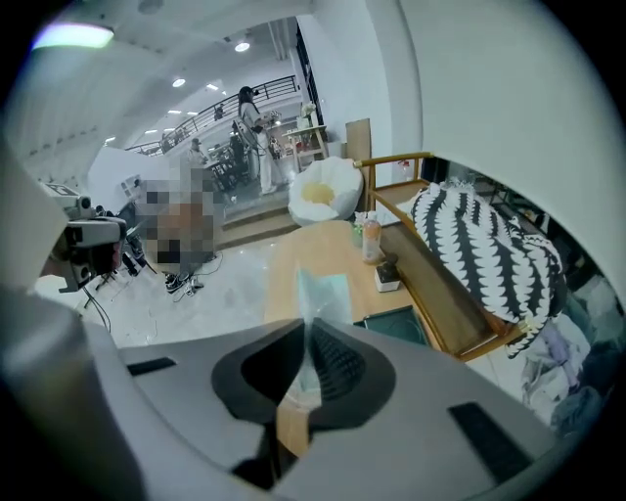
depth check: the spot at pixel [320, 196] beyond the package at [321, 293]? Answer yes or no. Yes
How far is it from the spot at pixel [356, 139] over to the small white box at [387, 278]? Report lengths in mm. 1454 mm
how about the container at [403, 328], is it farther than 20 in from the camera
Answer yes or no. No
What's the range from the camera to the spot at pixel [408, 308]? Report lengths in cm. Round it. 35 cm
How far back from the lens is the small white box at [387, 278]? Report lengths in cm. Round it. 44 cm
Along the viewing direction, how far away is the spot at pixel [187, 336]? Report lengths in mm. 954 mm
